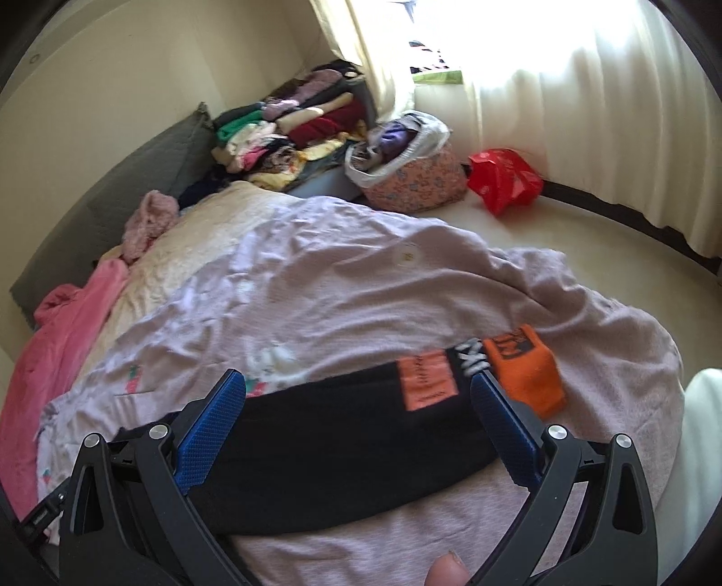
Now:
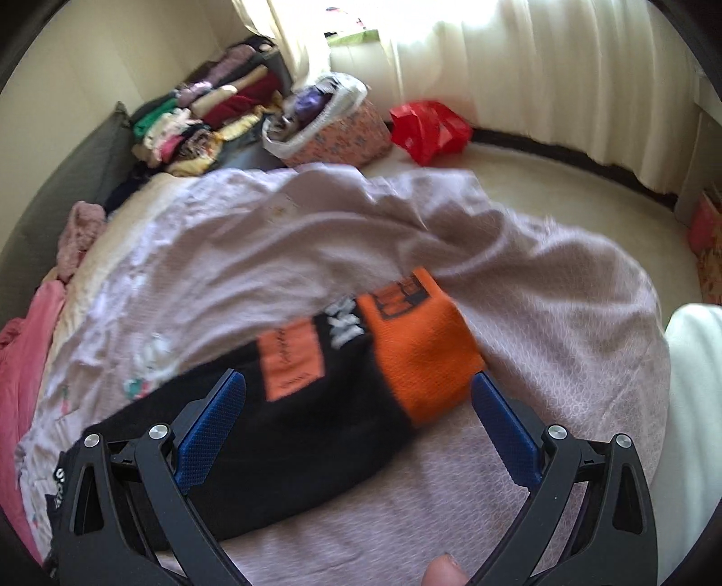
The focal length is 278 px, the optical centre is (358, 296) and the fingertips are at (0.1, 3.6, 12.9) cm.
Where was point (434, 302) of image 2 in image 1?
[537, 351]
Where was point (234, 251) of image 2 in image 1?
[363, 282]
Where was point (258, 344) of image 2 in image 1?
[398, 366]
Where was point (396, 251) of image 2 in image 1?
[509, 310]
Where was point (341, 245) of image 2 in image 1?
[467, 298]
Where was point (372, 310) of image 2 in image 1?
[495, 351]
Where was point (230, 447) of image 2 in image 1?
[367, 443]
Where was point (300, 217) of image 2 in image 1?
[431, 268]
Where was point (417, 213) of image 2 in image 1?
[526, 283]
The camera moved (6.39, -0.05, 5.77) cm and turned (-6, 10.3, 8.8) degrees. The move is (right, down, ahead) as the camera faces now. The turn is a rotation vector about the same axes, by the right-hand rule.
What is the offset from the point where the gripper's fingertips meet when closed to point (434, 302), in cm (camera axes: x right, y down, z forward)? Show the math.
In image 1: (537, 351)
Lens distortion: too large to triangulate
Depth ≈ 13.6 cm
Right of the camera = (x - centre x) · depth / focal length = (434 - 358) · 13.6 / 278 = 3.7 cm
Down from the camera = (y - centre y) · depth / focal length = (302 - 296) · 13.6 / 278 = 0.3 cm
Offset = (right, down, depth) - fingertips = (3.7, 0.3, 13.6) - (0.1, 3.6, 12.9) = (3.6, -3.3, 0.7) cm
Is that point where the fingertips would close? no
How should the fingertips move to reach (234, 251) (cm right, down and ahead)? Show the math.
In image 1: (363, 282)
Lens distortion: too large to triangulate
Depth ≈ 24.0 cm
Right of the camera ≈ -11.6 cm
Down from the camera ≈ -4.2 cm
Offset = (right, down, depth) - fingertips = (-11.6, -4.2, 24.0) - (0.1, 3.6, 12.9) = (-11.7, -7.8, 11.1) cm
Is that point where the fingertips would close? no
